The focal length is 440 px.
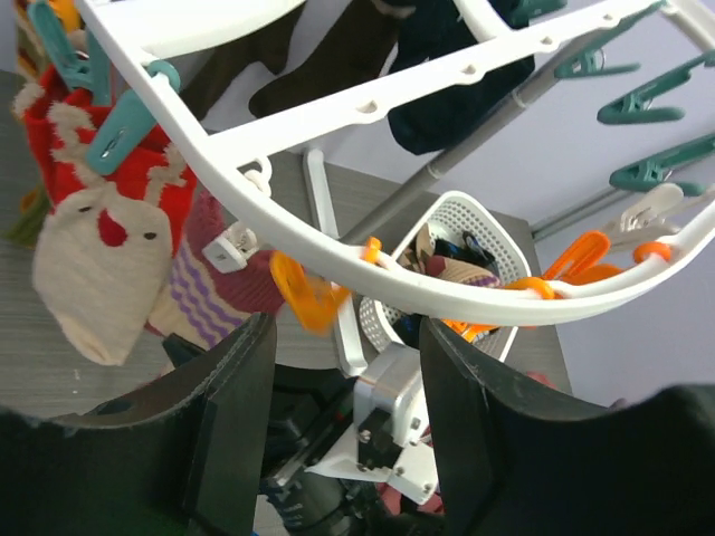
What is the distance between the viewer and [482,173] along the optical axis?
0.835 metres

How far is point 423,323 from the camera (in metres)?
0.140

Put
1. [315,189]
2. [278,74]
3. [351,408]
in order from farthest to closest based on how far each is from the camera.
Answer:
[315,189]
[278,74]
[351,408]

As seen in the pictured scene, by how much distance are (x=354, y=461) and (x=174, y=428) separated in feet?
0.534

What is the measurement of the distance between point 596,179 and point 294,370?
0.844 meters

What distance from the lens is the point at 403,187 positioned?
52.0 cm

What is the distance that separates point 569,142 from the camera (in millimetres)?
764

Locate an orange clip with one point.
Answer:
[307,295]

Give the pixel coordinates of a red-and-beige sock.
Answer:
(95, 262)

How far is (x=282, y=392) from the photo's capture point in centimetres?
24.8

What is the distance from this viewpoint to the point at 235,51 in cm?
49.6

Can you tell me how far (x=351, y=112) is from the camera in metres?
0.167

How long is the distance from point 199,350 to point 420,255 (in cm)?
48.7

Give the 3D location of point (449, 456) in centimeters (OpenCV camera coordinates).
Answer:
(2.2, 4.5, 10.5)

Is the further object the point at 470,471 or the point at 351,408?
the point at 351,408

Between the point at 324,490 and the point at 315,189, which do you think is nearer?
the point at 324,490

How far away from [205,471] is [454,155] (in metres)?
0.430

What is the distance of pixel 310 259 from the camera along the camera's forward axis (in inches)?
5.24

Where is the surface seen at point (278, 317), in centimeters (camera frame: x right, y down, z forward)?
(-11.0, 6.5, 60.3)
